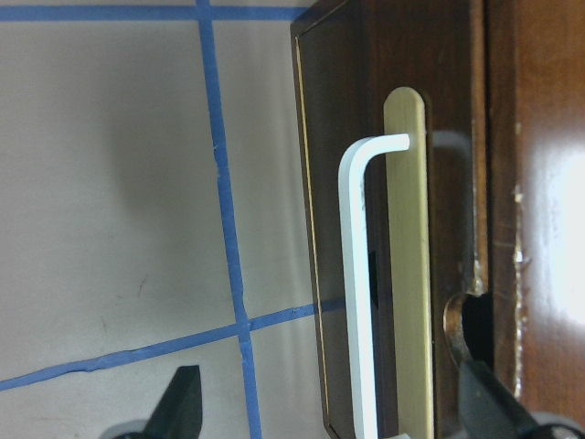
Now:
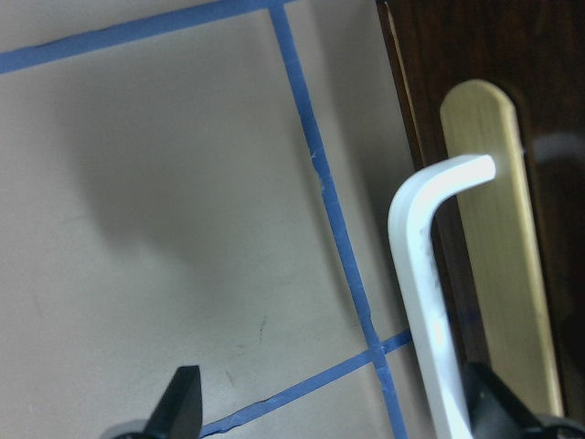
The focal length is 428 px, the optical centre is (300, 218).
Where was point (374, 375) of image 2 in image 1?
[237, 348]
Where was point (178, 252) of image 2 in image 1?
[79, 202]
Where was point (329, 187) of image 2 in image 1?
[224, 176]
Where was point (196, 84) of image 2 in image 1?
[124, 65]
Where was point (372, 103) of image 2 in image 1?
[273, 116]
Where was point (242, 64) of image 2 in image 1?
[167, 59]
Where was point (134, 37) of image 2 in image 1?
[78, 15]
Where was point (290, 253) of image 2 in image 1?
[179, 225]
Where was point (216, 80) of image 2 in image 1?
[142, 66]
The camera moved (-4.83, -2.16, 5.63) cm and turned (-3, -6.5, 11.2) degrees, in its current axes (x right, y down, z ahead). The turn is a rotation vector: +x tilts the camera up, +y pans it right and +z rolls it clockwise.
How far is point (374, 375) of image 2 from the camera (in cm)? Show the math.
Same point in image 1: (237, 348)
Lens distortion: small
Corrected for the turn = (237, 348) rotated by (3, 6.5, -11.2) degrees = (310, 328)
Disparity in x = 310 - 374 = -64 px
Pixels from centre = 310 - 300 = 10 px
Depth = (focal length * move right - pixels from centre * move ahead) / disparity = (428 * (-4.83) - 10 * 5.63) / (-64) = (-2067.24 - 56.3) / (-64) = -2123.54 / (-64) = 33.2 cm
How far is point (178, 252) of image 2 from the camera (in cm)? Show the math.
Same point in image 1: (79, 202)
Lens distortion: small
Corrected for the turn = (79, 202) rotated by (3, 6.5, -11.2) degrees = (136, 218)
Disparity in x = 136 - 178 = -42 px
Pixels from centre = 136 - 300 = -164 px
Depth = (focal length * move right - pixels from centre * move ahead) / disparity = (428 * (-4.83) - (-164) * 5.63) / (-42) = (-2067.24 - (-923.32)) / (-42) = -1143.92 / (-42) = 27.2 cm
